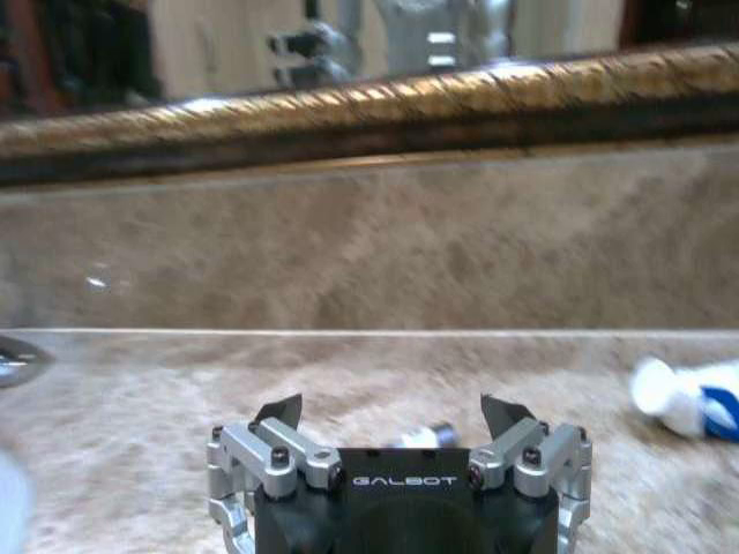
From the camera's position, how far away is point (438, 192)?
0.330 m

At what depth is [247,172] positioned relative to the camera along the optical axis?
352 millimetres

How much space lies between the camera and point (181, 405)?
0.326 meters

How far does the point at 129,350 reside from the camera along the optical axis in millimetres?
398

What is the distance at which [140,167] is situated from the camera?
365 mm

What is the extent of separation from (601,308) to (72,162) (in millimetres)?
517

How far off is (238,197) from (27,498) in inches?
9.12

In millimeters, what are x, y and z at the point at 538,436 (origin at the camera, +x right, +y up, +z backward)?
(63, -43, -141)

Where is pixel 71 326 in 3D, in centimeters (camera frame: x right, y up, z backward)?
(-35.5, -3.6, -44.1)

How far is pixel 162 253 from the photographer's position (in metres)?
0.392

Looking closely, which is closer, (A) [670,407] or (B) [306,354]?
(A) [670,407]

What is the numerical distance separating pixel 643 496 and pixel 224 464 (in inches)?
9.48

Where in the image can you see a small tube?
(417, 436)

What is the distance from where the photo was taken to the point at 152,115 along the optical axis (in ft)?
1.096

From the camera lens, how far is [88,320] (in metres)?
0.434

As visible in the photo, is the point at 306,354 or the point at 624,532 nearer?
the point at 624,532

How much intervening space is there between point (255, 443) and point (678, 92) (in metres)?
0.332
